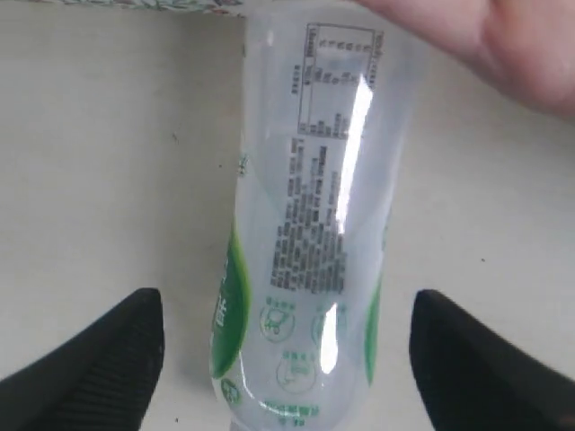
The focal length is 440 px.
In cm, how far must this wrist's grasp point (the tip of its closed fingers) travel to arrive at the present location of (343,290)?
2.9

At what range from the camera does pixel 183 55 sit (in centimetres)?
19.7

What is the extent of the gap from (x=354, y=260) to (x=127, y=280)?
122mm

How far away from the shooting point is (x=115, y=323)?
94 mm

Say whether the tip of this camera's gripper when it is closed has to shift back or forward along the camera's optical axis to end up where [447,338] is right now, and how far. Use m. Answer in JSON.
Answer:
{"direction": "back", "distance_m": 0.023}

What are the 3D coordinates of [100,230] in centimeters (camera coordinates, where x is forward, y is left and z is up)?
(21.1, 8.8, -1.5)

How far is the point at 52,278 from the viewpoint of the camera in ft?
0.710

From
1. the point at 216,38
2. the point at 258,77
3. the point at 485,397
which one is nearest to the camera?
the point at 485,397

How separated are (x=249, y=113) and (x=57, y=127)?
0.110 metres

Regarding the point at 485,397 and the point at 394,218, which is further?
the point at 394,218

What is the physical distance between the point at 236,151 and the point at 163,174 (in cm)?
3.6

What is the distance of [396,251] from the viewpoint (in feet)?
0.657

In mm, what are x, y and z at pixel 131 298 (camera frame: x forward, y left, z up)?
(107, 37, -24)

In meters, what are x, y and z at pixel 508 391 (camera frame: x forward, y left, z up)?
(0.073, -0.037, -0.032)

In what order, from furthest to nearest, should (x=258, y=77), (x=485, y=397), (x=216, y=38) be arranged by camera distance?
(x=216, y=38)
(x=258, y=77)
(x=485, y=397)

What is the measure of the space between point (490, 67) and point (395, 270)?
4.84 inches

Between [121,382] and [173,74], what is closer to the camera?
[121,382]

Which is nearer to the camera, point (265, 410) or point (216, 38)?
point (265, 410)

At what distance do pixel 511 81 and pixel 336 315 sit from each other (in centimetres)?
8.5

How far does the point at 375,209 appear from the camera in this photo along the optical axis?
0.143m

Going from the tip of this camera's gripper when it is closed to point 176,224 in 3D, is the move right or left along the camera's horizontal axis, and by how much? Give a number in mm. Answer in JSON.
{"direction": "left", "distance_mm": 51}

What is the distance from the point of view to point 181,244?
208mm

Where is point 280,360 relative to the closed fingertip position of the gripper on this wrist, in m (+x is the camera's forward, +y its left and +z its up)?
(0.022, 0.001, -0.020)

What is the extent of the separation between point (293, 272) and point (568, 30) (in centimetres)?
9.4

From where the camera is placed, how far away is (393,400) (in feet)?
0.690

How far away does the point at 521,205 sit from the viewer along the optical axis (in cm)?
19.3

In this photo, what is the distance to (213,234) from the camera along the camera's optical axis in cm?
20.6
